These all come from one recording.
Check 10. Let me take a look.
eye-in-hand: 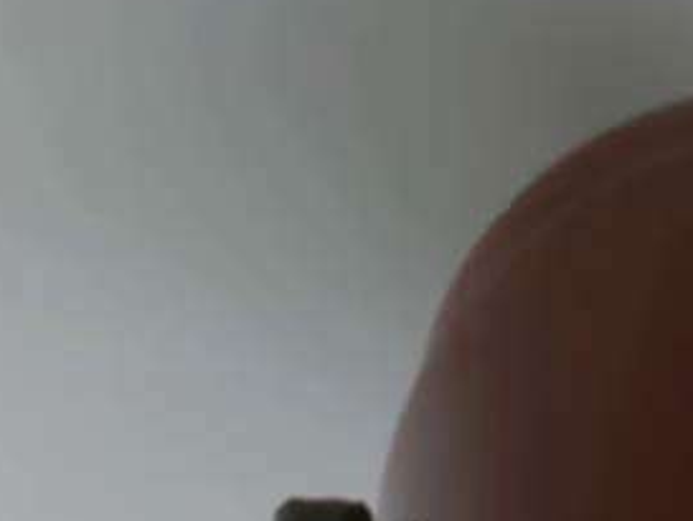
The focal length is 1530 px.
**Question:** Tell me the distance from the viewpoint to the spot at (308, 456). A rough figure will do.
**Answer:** Approximately 210 millimeters.

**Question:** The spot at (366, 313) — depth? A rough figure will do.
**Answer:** Close to 203 millimeters.

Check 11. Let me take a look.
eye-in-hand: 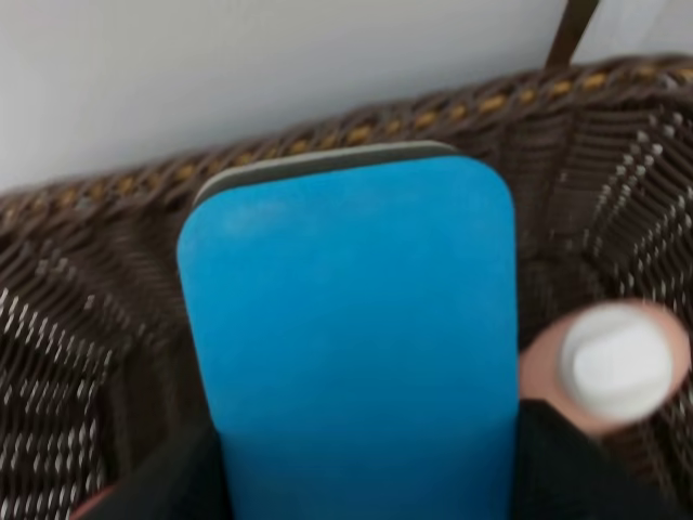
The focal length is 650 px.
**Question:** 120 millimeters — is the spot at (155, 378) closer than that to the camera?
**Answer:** no

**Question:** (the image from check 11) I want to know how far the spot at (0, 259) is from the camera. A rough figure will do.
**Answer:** 239 millimeters, roughly.

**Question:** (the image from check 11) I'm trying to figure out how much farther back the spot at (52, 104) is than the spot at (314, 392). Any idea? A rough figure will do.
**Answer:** Around 155 millimeters, I think.

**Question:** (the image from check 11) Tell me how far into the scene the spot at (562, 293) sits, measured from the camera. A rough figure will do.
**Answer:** Around 280 millimeters.

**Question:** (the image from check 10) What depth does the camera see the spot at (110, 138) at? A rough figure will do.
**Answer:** The camera is 196 millimeters from the spot at (110, 138).

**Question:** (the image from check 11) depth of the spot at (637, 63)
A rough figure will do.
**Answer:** About 220 millimeters from the camera.

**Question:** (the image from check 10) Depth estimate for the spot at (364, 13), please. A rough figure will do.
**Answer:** 190 millimeters, roughly.

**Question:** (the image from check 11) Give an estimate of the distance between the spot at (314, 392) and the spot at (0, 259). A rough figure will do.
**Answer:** Around 180 millimeters.

